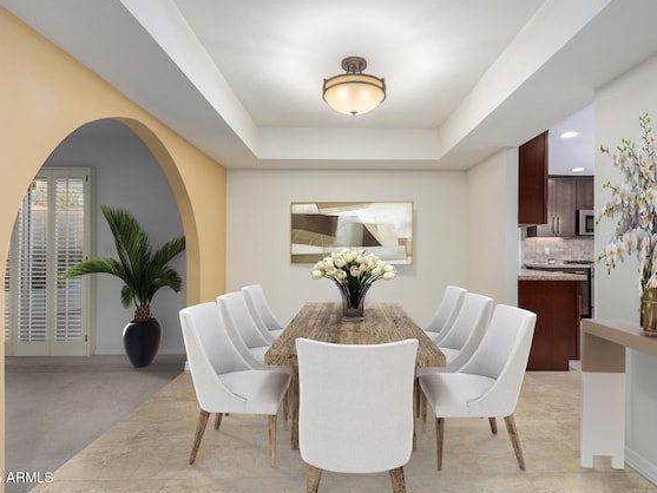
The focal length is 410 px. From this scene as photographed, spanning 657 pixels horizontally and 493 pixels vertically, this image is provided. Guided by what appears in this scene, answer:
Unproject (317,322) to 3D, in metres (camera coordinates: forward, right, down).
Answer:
(2.83, -0.07, 0.52)

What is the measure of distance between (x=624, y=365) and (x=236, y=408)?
2.14m

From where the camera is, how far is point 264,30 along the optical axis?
262 cm

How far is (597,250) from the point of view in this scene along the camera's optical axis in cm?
266

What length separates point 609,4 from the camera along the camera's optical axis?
1.72 metres

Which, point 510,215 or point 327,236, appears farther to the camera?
point 327,236

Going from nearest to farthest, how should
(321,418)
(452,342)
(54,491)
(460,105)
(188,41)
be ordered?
(321,418)
(54,491)
(188,41)
(452,342)
(460,105)

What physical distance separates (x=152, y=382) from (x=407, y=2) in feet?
12.5

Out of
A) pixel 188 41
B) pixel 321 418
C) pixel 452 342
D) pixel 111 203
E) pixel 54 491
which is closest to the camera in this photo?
pixel 321 418

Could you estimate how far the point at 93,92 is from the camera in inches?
101

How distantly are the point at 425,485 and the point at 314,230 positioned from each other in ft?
11.5

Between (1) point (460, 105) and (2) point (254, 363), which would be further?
(1) point (460, 105)

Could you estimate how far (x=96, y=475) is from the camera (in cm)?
233

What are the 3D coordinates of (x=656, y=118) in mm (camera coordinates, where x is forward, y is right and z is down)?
(2159, 1780, -695)

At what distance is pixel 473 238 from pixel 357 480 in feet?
11.5

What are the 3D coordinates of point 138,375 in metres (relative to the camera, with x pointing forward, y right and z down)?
(4.25, -1.92, 1.31)

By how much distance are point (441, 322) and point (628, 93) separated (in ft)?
7.17

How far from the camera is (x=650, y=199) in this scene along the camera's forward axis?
170 cm

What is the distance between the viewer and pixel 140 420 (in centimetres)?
308

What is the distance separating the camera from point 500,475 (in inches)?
88.1

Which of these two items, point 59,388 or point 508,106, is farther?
point 59,388

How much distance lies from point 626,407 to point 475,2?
2516 millimetres

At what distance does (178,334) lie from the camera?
5131 mm
